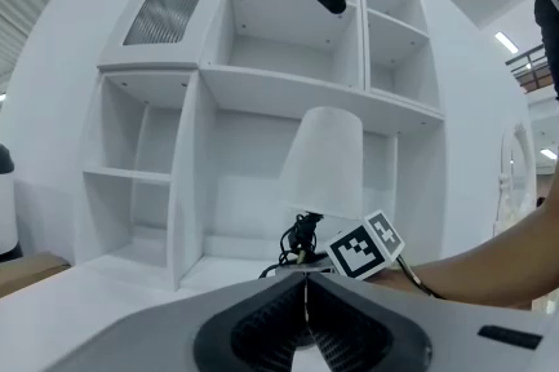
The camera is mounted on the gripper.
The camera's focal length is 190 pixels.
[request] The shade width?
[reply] Approximately 11 cm.
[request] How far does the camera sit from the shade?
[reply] Its depth is about 26 cm.
